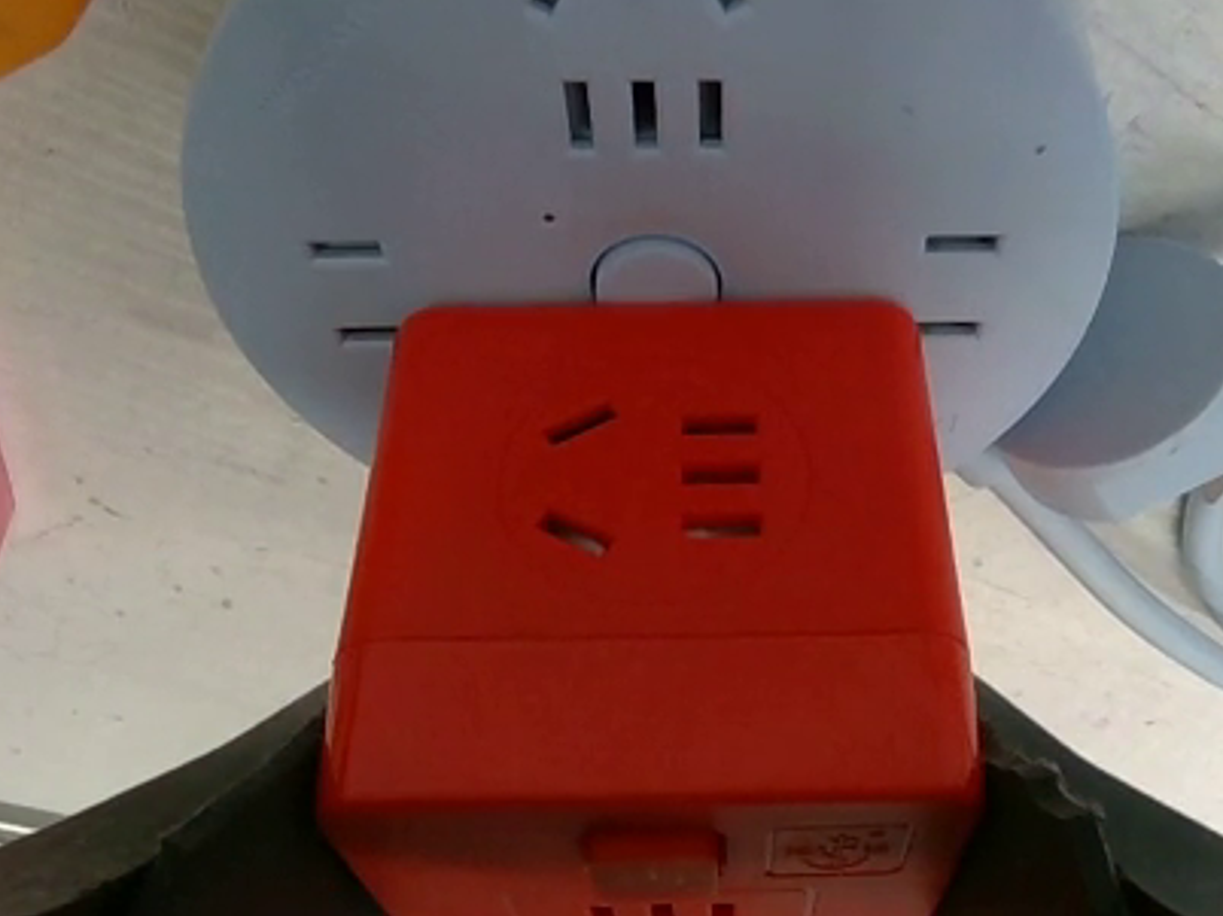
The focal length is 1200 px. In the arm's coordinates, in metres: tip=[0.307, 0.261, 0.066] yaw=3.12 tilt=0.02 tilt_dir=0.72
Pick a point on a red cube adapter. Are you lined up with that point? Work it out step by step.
Red cube adapter: pixel (652, 731)
Spot straight below the gripper: (668, 676)
Gap right in the picture ≈ 0.001 m
Gap up in the picture ≈ 0.036 m, ignoring height (the point only appears below the landing spot because of the viewpoint)
Picture right, in the arm's axes = (cos(yaw), sin(yaw)) = (cos(3.12), sin(3.12)) = (-1.000, 0.022)
Picture up, in the arm's axes = (-sin(yaw), cos(yaw)) = (-0.022, -1.000)
Move = gap right * picture right + gap up * picture up = 0.001 * (-1.000, 0.022) + 0.036 * (-0.022, -1.000) = (-0.002, -0.036) m
Target = tip + move = (0.307, 0.261) + (-0.002, -0.036) = (0.305, 0.225) m
Length of the move = sqrt((-0.002)^2 + (-0.036)^2) = 0.036 m
Lined up (within 0.02 m)? 0.036 >= 0.02, so no
